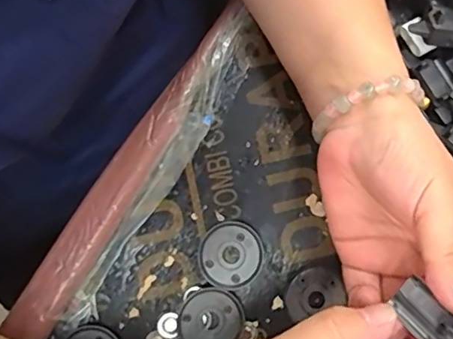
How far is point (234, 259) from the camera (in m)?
0.360
